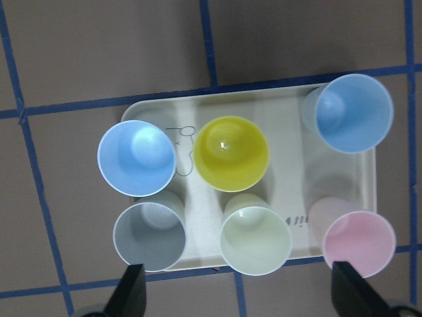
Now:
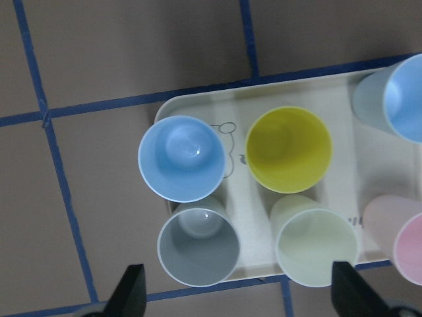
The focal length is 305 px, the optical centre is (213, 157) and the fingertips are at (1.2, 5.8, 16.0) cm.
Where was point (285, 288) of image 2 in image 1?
[238, 278]
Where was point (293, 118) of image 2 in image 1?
[239, 125]
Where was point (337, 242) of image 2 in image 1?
[276, 237]
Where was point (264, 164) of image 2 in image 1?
[214, 165]
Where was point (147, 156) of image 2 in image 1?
[108, 154]
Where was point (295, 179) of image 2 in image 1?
[238, 180]
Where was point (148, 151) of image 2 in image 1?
[109, 150]
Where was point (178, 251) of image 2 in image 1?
[137, 240]
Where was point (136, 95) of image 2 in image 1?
[106, 98]
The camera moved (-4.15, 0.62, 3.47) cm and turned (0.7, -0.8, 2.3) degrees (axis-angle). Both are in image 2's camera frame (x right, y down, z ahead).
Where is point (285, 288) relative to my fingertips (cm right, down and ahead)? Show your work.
Match in image 1: (238, 278)
Lens distortion: small
Corrected for the turn = (238, 278) rotated by (-0.7, 0.8, -2.3) degrees = (247, 281)
Disparity in x = 247 − 285 = -38 px
Pixels from centre = 247 − 213 = 34 px
Depth = (focal length × move right − pixels from centre × move ahead) / disparity = (305 × (-4.15) − 34 × 3.47) / (-38) = (-1265.75 − 117.98) / (-38) = -1383.73 / (-38) = 36.4 cm
Right of the camera = (x − centre x) × depth / focal length = (285 − 213) × 36.4 / 305 = 8.6 cm
Down from the camera = (y − centre y) × depth / focal length = (288 − 157) × 36.4 / 305 = 15.6 cm
From the fingertips = (right, down, depth) − fingertips = (8.6, 15.6, 36.4) − (1.2, 5.8, 16.0) = (7.4, 9.8, 20.4) cm
Between the fingers? no
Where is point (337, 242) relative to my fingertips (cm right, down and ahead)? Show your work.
Match in image 1: (276, 237)
Lens distortion: small
Corrected for the turn = (276, 237) rotated by (-0.7, 0.8, -2.3) degrees = (284, 239)
Disparity in x = 284 − 337 = -53 px
Pixels from centre = 284 − 213 = 71 px
Depth = (focal length × move right − pixels from centre × move ahead) / disparity = (305 × (-4.15) − 71 × 3.47) / (-53) = (-1265.75 − 246.37) / (-53) = -1512.12 / (-53) = 28.5 cm
Right of the camera = (x − centre x) × depth / focal length = (337 − 213) × 28.5 / 305 = 11.6 cm
Down from the camera = (y − centre y) × depth / focal length = (242 − 157) × 28.5 / 305 = 7.9 cm
From the fingertips = (right, down, depth) − fingertips = (11.6, 7.9, 28.5) − (1.2, 5.8, 16.0) = (10.4, 2.1, 12.5) cm
Between the fingers? no
